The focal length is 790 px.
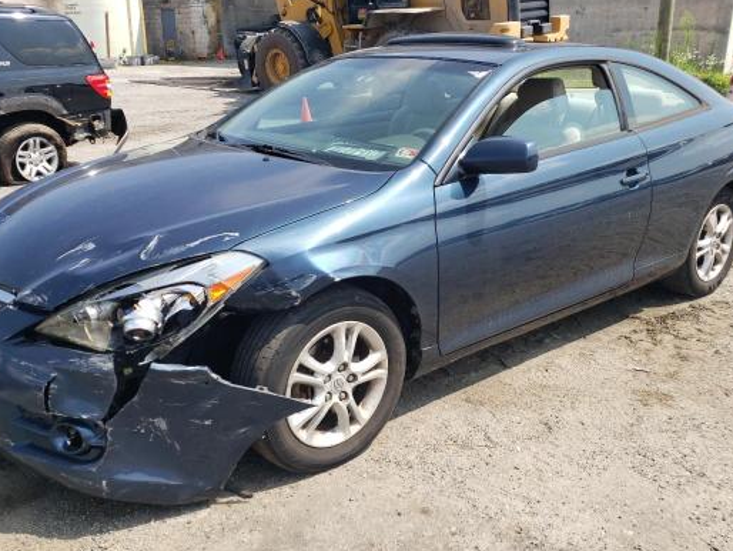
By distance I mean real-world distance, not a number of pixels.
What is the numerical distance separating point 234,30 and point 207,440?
3055 cm

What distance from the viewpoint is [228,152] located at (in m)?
3.80

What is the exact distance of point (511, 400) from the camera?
3.77 m

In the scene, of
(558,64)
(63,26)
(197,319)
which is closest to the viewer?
(197,319)

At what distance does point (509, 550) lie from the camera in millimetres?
2723

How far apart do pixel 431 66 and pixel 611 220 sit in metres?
1.20

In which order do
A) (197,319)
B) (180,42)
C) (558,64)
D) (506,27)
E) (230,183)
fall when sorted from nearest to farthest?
(197,319) → (230,183) → (558,64) → (506,27) → (180,42)

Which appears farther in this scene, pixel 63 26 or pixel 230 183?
pixel 63 26

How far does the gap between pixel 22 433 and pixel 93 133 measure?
6.40 metres

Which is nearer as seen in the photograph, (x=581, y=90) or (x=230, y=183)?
(x=230, y=183)

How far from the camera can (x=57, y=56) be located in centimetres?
821

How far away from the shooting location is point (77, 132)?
8.39 metres

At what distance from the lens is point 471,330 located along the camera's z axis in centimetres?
353

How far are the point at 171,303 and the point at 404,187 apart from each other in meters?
1.10

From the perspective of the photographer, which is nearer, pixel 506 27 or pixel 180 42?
pixel 506 27

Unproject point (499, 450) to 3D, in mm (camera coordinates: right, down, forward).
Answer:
(566, 741, 3349)

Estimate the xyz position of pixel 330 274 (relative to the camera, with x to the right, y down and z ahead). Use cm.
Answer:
(-14, 0, 293)

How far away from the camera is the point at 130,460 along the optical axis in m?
2.66

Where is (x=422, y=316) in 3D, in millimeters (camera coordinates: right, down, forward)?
(235, 170, 3300)

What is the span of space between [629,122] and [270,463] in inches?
104

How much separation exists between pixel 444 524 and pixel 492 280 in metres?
1.15

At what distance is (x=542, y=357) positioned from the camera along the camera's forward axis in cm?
424

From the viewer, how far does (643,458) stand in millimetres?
3305
